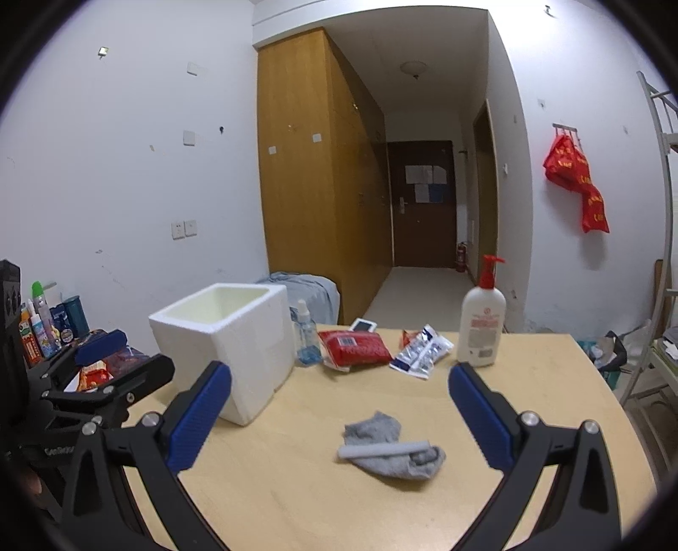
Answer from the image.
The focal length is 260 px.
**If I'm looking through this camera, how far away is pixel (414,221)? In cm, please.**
390.4 centimetres.

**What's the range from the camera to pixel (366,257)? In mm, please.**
2526 millimetres.

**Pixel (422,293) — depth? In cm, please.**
296.7 centimetres.

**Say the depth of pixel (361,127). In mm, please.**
2241 millimetres.

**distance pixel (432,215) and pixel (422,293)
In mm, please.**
1516 millimetres.

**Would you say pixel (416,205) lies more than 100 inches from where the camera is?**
Yes.

